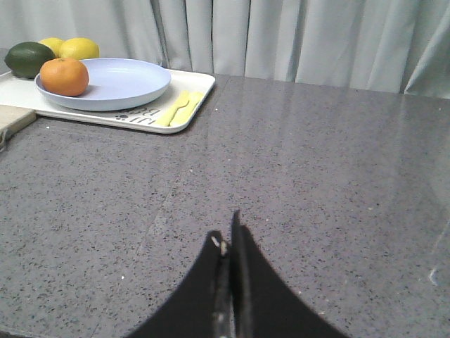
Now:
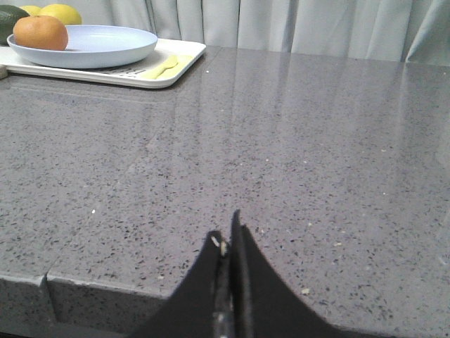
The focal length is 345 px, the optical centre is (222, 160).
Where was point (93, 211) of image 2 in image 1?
[122, 277]
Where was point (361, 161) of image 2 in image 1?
[350, 220]
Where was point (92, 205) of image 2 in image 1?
[121, 271]
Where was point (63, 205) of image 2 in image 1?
[97, 271]
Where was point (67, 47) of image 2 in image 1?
[88, 85]
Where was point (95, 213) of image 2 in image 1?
[124, 280]
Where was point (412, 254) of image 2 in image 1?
[382, 322]
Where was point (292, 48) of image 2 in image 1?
[296, 77]
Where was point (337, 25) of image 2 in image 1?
[340, 58]
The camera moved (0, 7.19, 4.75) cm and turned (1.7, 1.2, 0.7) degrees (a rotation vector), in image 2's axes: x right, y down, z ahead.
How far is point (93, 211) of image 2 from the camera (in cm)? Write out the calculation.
Same point in image 1: (122, 277)
Lens distortion: small
Corrected for the turn = (122, 277) rotated by (-1.7, -1.2, -0.7) degrees = (115, 291)
Parallax in y = 291 - 211 = 80 px
Pixels from centre = 291 - 160 = 131 px
Depth = (focal length * move down - pixels from centre * move ahead) / parallax = (345 * 7.19 - 131 * 4.75) / 80 = (2480.55 - 622.25) / 80 = 1858.3 / 80 = 23.2 cm
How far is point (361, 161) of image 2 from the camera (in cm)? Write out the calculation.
Same point in image 1: (350, 220)
Lens distortion: small
Corrected for the turn = (350, 220) rotated by (-1.7, -1.2, -0.7) degrees = (343, 229)
Parallax in y = 229 - 161 = 68 px
Pixels from centre = 229 - 160 = 69 px
Depth = (focal length * move down - pixels from centre * move ahead) / parallax = (345 * 7.19 - 69 * 4.75) / 68 = (2480.55 - 327.75) / 68 = 2152.8 / 68 = 31.7 cm
